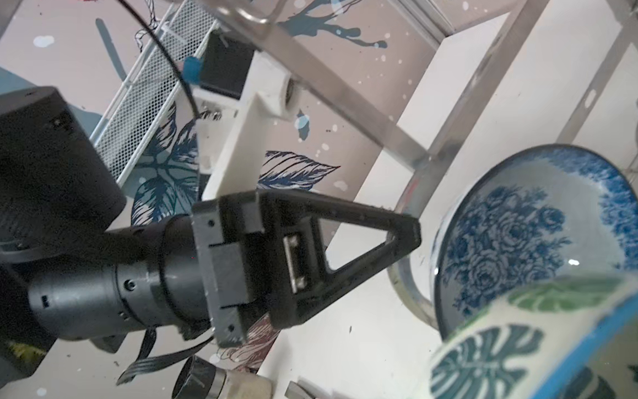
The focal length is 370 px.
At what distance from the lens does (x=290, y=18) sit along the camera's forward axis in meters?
0.69

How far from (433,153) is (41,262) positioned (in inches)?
8.43

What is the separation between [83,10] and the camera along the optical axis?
630 millimetres

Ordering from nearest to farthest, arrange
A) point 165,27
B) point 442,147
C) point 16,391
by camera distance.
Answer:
point 442,147, point 165,27, point 16,391

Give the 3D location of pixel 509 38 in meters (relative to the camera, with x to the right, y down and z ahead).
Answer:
(0.110, -0.086, 0.202)

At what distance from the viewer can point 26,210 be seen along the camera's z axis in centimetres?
18.9

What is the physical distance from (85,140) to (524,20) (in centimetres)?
24.0

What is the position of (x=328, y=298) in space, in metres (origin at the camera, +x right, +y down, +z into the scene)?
(0.006, 0.049, 0.195)

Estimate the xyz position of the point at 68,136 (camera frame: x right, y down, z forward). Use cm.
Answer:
(-11.3, -2.6, 20.2)

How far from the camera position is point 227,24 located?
0.575ft

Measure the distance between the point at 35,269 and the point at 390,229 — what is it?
0.19 meters

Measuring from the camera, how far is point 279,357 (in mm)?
632

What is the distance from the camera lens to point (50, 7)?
0.62 metres

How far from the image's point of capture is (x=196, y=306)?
20.7cm

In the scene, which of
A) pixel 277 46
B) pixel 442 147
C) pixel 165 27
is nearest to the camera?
pixel 277 46

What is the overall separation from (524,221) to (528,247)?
0.02 m

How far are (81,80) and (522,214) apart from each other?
0.66 metres

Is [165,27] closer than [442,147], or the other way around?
[442,147]

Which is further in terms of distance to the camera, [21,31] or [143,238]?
[21,31]

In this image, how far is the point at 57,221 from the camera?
0.20 m

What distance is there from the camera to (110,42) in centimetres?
64.0

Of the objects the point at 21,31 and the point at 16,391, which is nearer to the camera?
the point at 21,31

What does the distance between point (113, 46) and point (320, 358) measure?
0.53m
